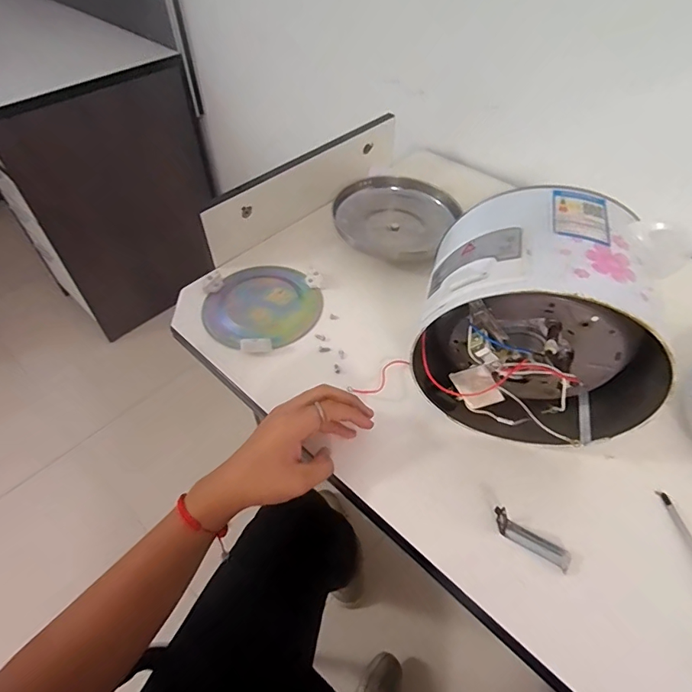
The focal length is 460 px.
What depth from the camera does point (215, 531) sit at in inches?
16.45

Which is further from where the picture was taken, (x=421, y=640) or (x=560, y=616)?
(x=421, y=640)

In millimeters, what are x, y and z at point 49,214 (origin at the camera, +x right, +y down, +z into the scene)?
(-818, -363, 1264)

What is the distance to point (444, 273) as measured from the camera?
0.407m

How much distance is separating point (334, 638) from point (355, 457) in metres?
0.743

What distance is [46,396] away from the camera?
150.0 cm

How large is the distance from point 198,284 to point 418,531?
424 mm

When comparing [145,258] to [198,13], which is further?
[145,258]

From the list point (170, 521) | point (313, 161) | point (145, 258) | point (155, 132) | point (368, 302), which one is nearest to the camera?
point (170, 521)

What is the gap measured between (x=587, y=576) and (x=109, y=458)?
120.4cm

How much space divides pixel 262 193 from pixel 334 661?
3.106ft

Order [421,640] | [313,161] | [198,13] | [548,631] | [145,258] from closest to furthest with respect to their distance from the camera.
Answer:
[548,631], [313,161], [421,640], [198,13], [145,258]

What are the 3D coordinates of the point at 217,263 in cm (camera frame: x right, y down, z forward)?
(-18.4, -11.7, 65.4)

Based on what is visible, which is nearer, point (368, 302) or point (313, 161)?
point (368, 302)

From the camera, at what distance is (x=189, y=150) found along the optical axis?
54.28 inches

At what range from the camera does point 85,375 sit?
4.943ft

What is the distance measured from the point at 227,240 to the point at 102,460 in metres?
0.888

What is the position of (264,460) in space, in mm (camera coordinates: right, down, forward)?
(-73, 104, 413)

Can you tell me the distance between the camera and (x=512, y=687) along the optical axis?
859 millimetres

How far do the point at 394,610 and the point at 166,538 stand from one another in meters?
0.773

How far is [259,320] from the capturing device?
589 mm

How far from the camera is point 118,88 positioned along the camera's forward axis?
1.140 m

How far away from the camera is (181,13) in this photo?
1145 mm
